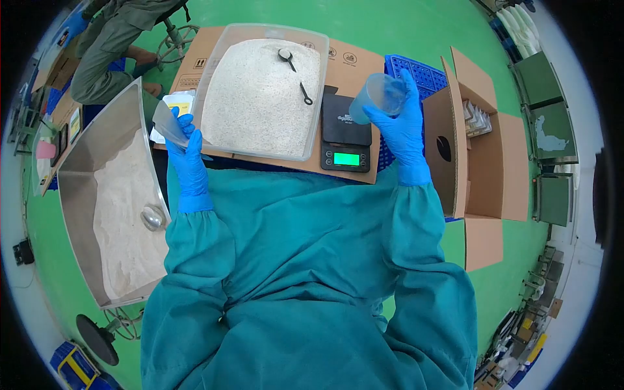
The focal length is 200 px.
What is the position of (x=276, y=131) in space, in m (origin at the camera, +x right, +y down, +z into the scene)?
(-0.061, -0.150, 0.423)

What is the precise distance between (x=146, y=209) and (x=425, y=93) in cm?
120.6

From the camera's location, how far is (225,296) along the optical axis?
0.342 metres

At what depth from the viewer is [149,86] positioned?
0.582 meters

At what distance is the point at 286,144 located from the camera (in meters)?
0.442

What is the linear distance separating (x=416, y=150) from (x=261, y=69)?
1.201 feet

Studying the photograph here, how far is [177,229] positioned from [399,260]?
1.282 feet

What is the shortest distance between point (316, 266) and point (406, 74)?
0.418m

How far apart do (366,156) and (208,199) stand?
37.4 centimetres

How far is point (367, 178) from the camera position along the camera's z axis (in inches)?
19.54

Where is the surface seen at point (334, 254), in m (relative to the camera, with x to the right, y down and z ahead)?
(0.068, 0.126, 0.436)

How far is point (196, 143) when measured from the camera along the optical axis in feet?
0.798

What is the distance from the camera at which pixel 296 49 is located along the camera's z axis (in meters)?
0.438

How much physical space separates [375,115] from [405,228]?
0.195 meters

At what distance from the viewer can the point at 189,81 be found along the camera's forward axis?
0.418 meters

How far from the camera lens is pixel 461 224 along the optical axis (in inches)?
14.37

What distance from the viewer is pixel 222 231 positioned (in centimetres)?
32.6

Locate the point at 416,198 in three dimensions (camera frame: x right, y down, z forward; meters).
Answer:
(0.182, -0.001, 0.289)
